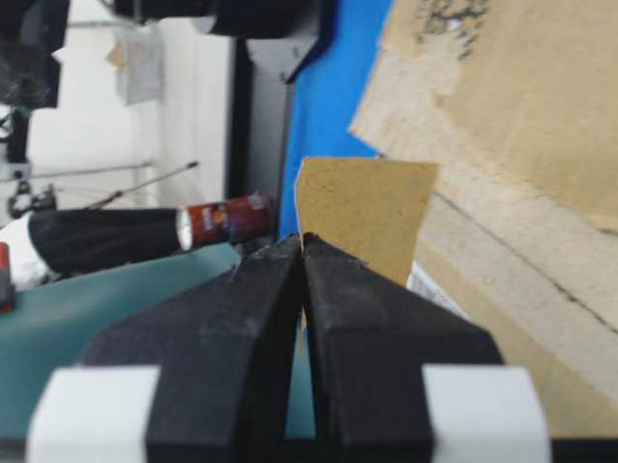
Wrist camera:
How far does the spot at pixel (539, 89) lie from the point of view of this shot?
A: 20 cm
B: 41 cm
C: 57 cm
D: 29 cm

A

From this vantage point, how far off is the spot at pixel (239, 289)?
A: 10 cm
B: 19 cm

A

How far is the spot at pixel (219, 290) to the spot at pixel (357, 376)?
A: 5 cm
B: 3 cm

B

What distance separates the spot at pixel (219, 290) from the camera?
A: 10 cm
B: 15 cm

A

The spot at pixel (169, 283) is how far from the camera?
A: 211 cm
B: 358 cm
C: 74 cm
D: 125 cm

C

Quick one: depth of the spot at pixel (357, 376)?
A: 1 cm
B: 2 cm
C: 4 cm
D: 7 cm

D

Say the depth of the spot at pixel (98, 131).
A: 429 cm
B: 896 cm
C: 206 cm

A

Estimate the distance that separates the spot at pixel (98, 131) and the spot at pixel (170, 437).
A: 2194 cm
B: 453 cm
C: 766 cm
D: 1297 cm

B

